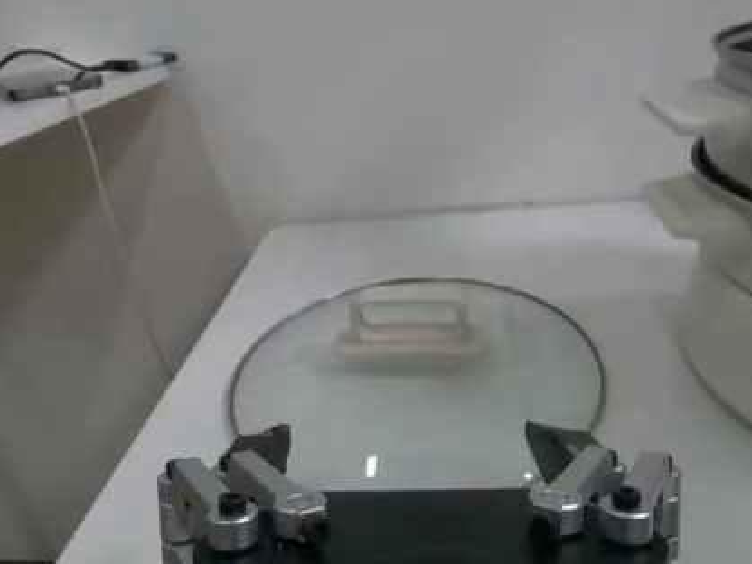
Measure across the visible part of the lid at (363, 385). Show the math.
True span: about 28.0 cm
Endpoints: (230, 385), (602, 385)
Span in pixels = 602 - 230 = 372 px
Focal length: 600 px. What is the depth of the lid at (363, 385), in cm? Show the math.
Distance from the camera = focal length * true span / span in pixels = 600 * 28.0 / 372 = 45.2 cm
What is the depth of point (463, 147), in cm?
72.2
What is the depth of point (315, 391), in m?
0.453
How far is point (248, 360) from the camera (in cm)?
50.1
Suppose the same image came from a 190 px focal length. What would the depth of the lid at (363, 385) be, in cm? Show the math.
Distance from the camera = focal length * true span / span in pixels = 190 * 28.0 / 372 = 14.3 cm
